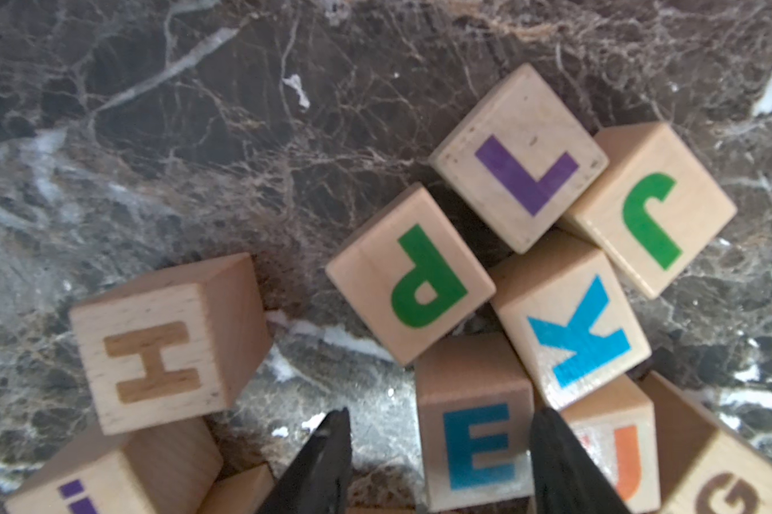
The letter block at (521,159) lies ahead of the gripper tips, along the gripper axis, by 20 mm.
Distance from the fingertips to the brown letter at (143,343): 70 mm.
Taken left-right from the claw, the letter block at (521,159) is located 20 mm to the right.
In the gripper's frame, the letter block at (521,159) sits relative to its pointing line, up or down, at 58 mm up.
